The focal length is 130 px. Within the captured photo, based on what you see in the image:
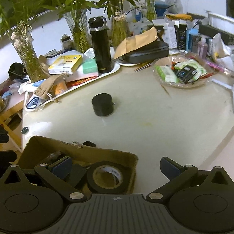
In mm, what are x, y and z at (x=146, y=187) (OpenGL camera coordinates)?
(58, -135, -232)

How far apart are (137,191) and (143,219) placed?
0.220 meters

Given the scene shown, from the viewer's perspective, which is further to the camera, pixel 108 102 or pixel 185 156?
pixel 108 102

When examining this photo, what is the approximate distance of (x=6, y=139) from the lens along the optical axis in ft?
0.650

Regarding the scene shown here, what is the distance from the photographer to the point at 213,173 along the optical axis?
0.214 feet

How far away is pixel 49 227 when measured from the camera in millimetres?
30

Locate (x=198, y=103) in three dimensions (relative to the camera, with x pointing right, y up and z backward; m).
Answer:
(0.254, 0.047, -0.366)

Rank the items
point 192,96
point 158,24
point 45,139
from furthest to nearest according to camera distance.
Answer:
1. point 158,24
2. point 192,96
3. point 45,139

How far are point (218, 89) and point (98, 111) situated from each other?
451mm

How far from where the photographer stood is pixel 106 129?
344mm

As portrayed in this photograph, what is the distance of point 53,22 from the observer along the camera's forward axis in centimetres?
76.1

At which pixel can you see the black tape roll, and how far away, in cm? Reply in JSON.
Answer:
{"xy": [108, 177], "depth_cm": 23.2}

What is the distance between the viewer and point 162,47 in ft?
1.640

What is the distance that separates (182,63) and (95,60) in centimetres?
35.6

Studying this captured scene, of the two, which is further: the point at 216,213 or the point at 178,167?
the point at 178,167

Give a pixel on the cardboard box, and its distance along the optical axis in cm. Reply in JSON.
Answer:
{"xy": [100, 153], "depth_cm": 23.0}

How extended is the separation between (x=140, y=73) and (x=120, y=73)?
80 mm

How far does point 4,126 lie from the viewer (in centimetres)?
52.0

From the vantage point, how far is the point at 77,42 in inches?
20.92
